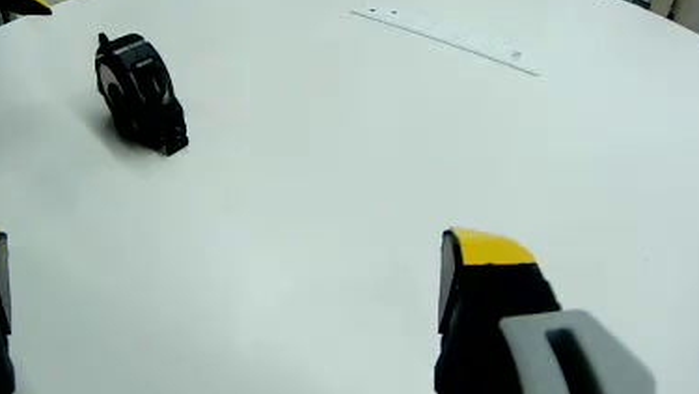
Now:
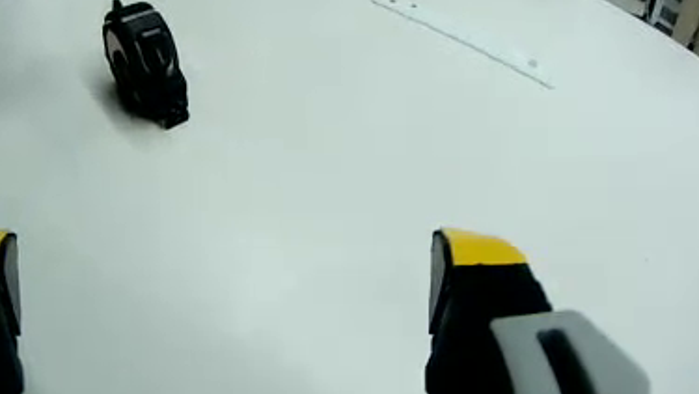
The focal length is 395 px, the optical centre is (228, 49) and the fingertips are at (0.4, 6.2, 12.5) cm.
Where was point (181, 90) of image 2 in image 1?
[179, 117]
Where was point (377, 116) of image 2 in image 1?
[372, 124]
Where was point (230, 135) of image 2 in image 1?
[227, 156]
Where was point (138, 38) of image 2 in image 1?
[133, 69]
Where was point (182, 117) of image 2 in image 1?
[182, 142]
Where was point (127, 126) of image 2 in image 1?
[127, 155]
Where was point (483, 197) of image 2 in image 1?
[484, 192]
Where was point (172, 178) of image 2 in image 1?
[172, 201]
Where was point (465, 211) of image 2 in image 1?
[467, 210]
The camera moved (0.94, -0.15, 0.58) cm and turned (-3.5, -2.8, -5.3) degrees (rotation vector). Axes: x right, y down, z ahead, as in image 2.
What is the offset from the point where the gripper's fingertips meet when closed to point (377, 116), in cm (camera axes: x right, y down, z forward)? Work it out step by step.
In image 1: (372, 124)
Lens distortion: small
Without the rotation = (372, 124) rotated by (3.5, 2.8, 5.3) degrees = (386, 114)
Shift in x = 386 - 377 = 9 px, too small to triangulate
Depth by eye: about 34.0 cm
Right of the camera: about 13.6 cm
Down from the camera: about 6.1 cm
Offset = (right, down, depth) - fingertips = (13.6, 6.1, 34.0) - (0.4, 6.2, 12.5) = (13.2, -0.1, 21.5) cm
Is that point where the fingertips would close? no
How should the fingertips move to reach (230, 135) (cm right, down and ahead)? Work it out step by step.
In image 1: (227, 156)
Lens distortion: small
Without the rotation = (227, 156) rotated by (3.5, 2.8, 5.3) degrees = (238, 131)
Shift in x = 238 - 230 = 8 px, too small to triangulate
Depth by eye: about 32.4 cm
Right of the camera = (x - centre x) * depth / focal length = (230 - 228) * 32.4 / 395 = 0.2 cm
Down from the camera = (y - centre y) * depth / focal length = (135 - 49) * 32.4 / 395 = 7.1 cm
Offset = (right, down, depth) - fingertips = (0.2, 7.1, 32.4) - (0.4, 6.2, 12.5) = (-0.2, 0.9, 19.9) cm
Is that point where the fingertips would close? no
